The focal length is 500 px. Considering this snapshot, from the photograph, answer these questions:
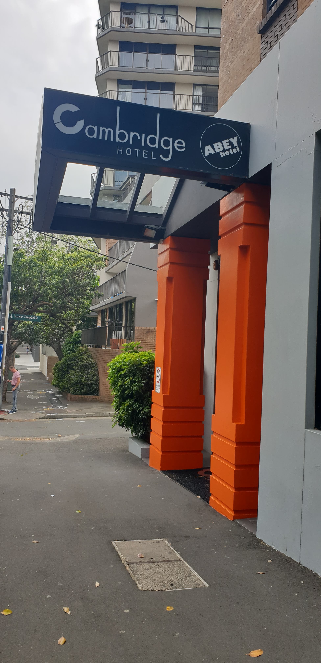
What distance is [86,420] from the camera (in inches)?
726

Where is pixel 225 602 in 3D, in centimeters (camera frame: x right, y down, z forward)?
(50, 208, 386)

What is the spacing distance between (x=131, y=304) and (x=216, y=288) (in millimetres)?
15841

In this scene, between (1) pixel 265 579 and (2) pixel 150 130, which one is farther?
(2) pixel 150 130

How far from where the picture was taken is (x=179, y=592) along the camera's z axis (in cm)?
402

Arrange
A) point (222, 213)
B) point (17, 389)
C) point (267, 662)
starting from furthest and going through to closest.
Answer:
point (17, 389) > point (222, 213) > point (267, 662)

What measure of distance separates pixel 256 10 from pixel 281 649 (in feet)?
27.7

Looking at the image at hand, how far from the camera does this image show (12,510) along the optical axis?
6141mm

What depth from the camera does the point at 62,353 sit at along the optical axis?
34125 millimetres

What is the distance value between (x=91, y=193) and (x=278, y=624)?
26.5 ft

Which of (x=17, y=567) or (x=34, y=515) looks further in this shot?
(x=34, y=515)

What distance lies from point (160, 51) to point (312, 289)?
3585 cm

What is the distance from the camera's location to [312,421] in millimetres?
4477

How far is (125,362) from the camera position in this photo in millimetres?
10383

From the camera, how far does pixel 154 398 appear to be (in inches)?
358

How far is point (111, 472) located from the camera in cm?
841

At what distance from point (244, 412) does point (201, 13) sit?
36478 millimetres

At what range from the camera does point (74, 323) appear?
3153cm

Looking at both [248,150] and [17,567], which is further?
[248,150]

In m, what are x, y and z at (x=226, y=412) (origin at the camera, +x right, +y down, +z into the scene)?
(0.79, 0.97, 6.04)

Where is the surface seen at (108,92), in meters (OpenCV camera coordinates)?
(-3.59, -16.64, 35.00)

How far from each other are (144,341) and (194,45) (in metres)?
23.7

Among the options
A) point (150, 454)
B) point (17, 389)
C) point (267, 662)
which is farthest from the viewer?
point (17, 389)
